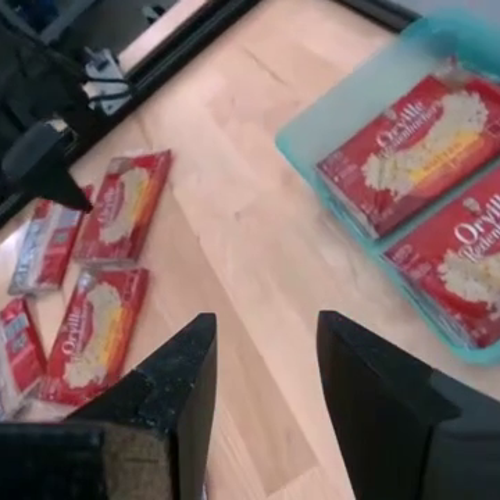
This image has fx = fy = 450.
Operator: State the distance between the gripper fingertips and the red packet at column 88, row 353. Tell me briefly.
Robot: 40 centimeters.
